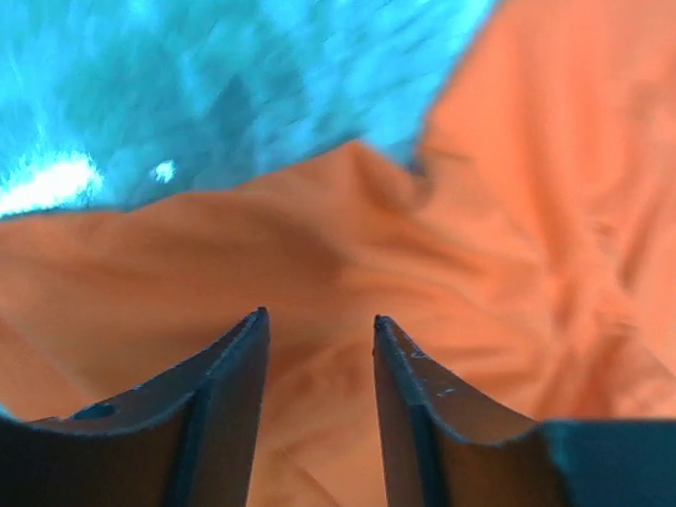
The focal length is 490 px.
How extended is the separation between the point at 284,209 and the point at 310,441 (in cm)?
9.5

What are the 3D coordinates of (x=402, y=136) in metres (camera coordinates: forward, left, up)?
(0.190, -0.025, 0.045)

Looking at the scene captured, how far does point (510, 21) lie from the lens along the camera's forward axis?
7.78 inches

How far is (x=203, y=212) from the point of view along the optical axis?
167 millimetres

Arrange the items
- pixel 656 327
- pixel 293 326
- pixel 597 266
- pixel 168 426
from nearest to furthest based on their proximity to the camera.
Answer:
1. pixel 168 426
2. pixel 293 326
3. pixel 597 266
4. pixel 656 327

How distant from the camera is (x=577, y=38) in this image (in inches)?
8.32

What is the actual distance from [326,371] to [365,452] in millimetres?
46

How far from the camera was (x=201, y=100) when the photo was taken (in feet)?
0.531

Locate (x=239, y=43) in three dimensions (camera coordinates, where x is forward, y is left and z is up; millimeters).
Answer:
(163, 33, 70)

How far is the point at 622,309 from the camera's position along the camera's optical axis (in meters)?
0.253

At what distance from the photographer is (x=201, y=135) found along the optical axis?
0.164 m

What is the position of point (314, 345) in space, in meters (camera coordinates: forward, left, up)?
(0.188, 0.009, -0.035)

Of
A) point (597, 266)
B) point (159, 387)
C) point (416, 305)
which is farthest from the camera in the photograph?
point (597, 266)

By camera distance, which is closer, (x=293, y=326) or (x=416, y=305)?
(x=293, y=326)

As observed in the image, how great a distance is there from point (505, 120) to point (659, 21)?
0.097 metres

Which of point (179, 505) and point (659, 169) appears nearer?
point (179, 505)

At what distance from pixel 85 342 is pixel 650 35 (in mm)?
271

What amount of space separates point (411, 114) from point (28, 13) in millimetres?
128

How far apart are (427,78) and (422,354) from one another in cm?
12.2

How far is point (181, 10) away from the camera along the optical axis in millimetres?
155

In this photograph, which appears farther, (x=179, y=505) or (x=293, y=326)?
(x=293, y=326)

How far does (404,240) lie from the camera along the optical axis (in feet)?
0.650

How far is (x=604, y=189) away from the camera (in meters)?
0.233
